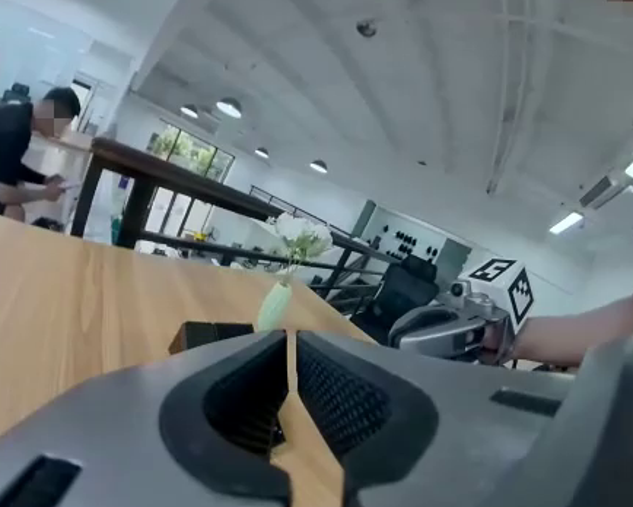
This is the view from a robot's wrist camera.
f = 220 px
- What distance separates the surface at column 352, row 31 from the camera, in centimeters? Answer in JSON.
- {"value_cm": 220.7}
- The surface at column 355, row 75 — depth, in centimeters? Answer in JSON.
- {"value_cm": 313.1}
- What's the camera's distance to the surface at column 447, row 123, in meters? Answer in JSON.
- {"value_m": 3.357}
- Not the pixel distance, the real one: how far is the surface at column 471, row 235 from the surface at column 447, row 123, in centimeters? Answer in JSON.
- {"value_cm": 297.2}
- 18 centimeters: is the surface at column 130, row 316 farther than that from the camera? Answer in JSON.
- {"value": true}
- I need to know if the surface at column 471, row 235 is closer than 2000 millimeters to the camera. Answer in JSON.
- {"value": false}
